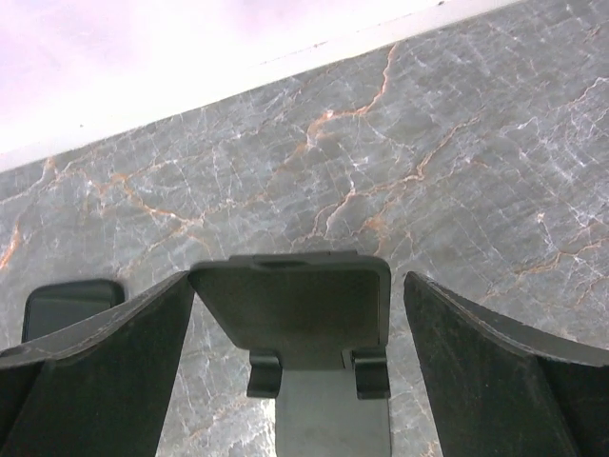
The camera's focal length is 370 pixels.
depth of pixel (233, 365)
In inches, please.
9.8 inches.
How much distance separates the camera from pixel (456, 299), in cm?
11.2 centimeters.
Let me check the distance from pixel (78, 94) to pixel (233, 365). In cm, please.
25.2 centimeters.
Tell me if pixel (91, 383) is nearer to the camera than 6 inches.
Yes.
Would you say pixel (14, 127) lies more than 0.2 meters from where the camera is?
Yes.
